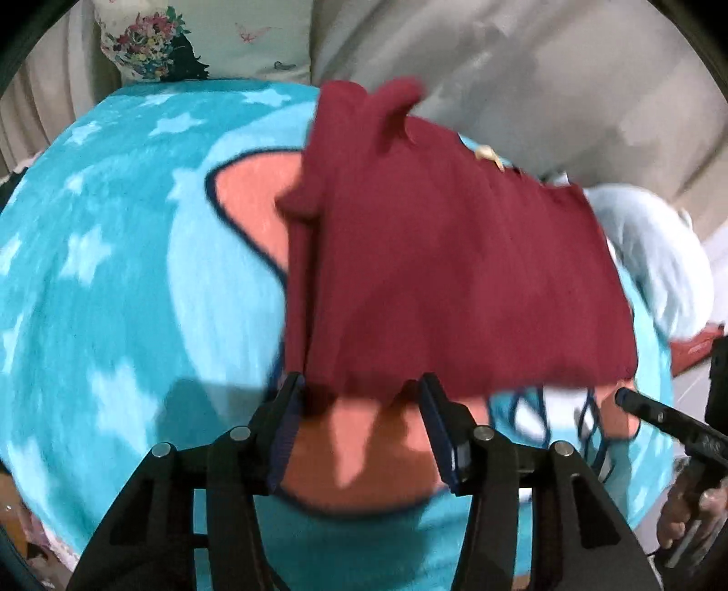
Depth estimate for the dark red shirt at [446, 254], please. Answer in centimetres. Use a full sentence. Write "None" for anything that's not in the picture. The photo places the dark red shirt at [446, 254] at a depth of 16.8 centimetres.
